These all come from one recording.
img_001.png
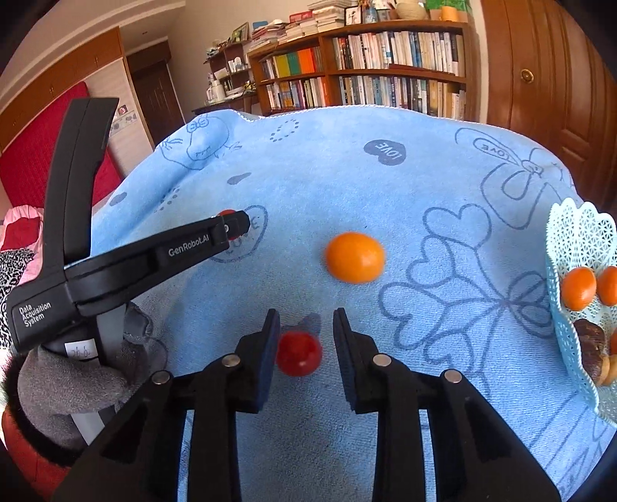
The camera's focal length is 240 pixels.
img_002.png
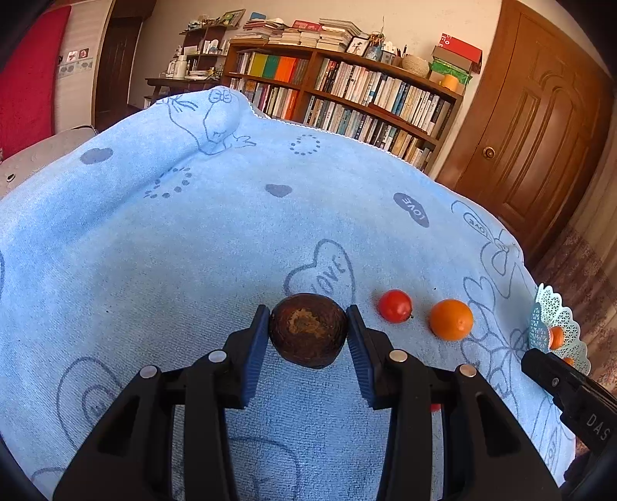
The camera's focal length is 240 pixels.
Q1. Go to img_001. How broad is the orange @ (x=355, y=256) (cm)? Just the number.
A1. 4.3

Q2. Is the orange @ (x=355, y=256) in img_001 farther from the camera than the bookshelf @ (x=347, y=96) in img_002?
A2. no

